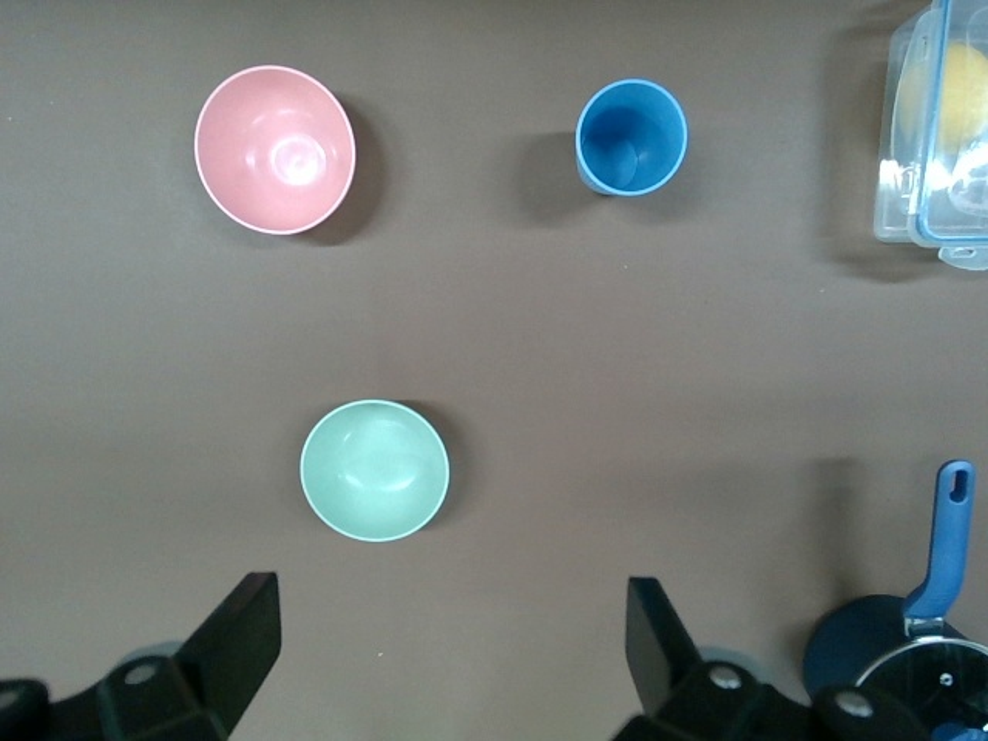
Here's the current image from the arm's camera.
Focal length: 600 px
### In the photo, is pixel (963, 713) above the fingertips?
No.

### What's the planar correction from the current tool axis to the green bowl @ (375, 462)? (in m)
Left: 0.106m / down: 0.078m.

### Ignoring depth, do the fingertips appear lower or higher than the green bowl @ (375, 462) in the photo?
Lower.

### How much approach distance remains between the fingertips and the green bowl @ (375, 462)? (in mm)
422mm.

